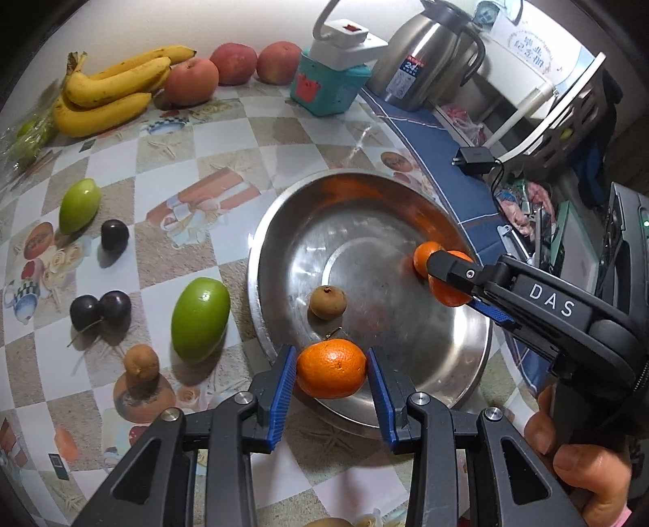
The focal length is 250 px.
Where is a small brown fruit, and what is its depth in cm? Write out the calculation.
Pixel: (327, 301)
Endpoints: (308, 303), (347, 303)
Size in the image = 347 - 308 = 39 px
Physical size ≈ 2.9 cm
Depth = focal length · physical size / size in the image = 250 · 2.9 / 39 = 18.6 cm
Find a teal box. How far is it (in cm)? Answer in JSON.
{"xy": [329, 87], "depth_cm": 24.0}
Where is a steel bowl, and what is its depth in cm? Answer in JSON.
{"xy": [284, 227], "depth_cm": 18.6}
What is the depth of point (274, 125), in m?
0.250
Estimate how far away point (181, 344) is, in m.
0.129
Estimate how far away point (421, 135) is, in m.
0.367
